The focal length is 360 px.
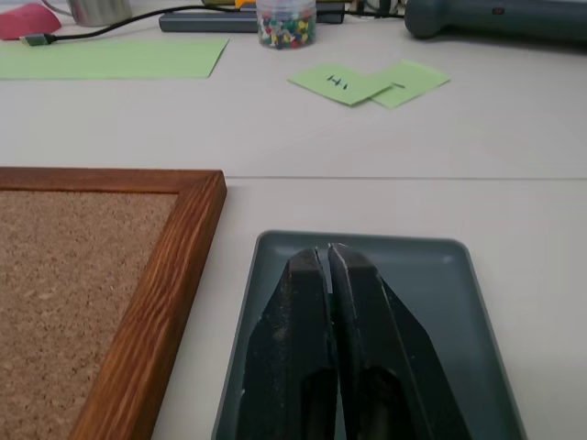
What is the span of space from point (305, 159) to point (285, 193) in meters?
0.04

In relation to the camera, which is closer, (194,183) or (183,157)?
(194,183)

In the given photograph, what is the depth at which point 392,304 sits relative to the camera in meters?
0.07

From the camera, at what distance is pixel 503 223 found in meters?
0.18

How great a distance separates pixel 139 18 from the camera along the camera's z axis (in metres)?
0.42

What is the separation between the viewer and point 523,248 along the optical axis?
16.8 cm

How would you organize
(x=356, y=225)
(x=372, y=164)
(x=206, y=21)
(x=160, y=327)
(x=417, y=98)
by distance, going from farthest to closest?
(x=206, y=21), (x=417, y=98), (x=372, y=164), (x=356, y=225), (x=160, y=327)

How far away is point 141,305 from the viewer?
0.13 meters

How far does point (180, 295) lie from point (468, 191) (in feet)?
0.53

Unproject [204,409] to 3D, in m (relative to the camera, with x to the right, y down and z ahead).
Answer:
(-0.029, 0.064, 0.122)

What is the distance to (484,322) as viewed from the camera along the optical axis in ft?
0.43

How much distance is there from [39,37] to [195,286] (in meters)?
0.40

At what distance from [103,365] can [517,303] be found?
0.521 ft

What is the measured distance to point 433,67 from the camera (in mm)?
319

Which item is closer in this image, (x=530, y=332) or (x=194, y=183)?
(x=530, y=332)

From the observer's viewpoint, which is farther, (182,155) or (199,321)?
(182,155)

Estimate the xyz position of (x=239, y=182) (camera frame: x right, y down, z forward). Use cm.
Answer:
(-2.9, -2.2, 20.8)

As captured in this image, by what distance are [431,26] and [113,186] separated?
0.33 m

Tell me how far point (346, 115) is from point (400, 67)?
10.0cm

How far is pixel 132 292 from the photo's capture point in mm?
141

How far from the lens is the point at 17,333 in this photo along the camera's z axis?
13.0 centimetres

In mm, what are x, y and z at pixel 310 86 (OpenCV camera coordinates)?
(17, -112, 298)

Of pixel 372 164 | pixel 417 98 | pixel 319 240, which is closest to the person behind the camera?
pixel 319 240
